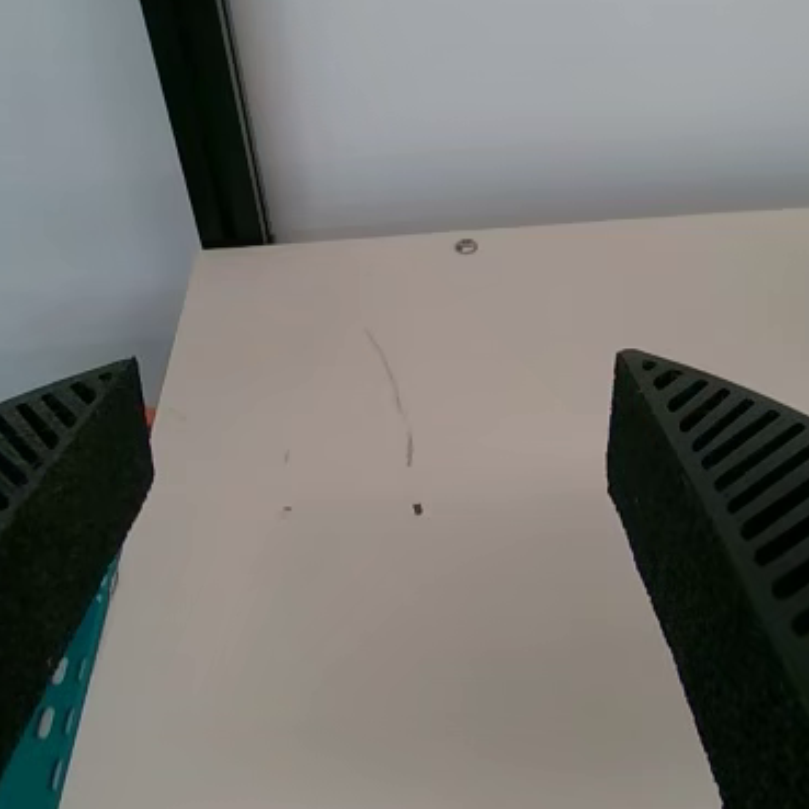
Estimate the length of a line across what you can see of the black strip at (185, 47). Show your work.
True size ≈ 4.2 cm
Edge pixels: (154, 55), (233, 37)
Apparent size = √((233 − 154)² + (55 − 37)²) = 81 px
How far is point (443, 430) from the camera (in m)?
0.406
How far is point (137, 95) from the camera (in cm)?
49.7
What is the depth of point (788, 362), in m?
0.438
